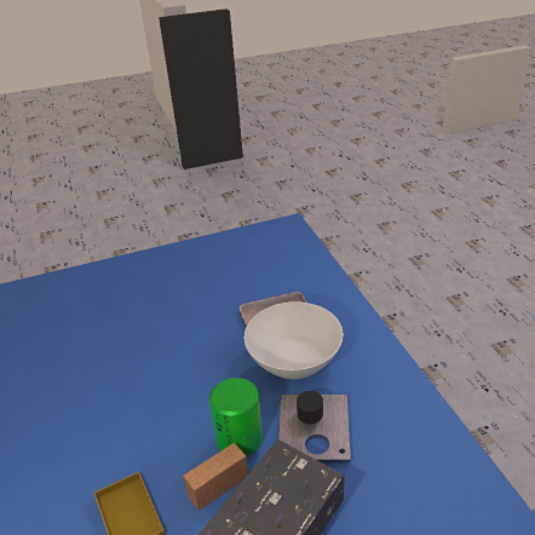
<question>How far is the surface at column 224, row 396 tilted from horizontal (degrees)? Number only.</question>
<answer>0</answer>
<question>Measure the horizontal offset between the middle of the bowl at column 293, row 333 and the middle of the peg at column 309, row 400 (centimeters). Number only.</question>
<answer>14.0</answer>
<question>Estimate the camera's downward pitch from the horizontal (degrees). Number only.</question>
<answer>37</answer>
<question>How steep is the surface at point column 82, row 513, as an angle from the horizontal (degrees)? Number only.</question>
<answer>0</answer>
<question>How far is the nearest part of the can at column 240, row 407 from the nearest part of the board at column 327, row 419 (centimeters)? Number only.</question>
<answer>2.6</answer>
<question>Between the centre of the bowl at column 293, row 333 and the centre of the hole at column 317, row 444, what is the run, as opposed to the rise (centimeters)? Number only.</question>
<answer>20.3</answer>
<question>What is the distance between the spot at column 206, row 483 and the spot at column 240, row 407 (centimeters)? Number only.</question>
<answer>11.5</answer>
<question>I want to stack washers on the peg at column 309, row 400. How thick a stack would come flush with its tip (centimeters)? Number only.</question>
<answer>3.1</answer>
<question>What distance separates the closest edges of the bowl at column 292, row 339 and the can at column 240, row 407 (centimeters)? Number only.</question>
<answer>7.6</answer>
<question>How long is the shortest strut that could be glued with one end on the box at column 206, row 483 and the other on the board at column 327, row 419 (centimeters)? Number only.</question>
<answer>4.9</answer>
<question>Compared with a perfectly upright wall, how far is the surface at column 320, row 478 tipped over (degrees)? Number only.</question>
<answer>90</answer>
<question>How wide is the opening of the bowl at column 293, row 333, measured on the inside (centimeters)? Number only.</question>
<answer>17.3</answer>
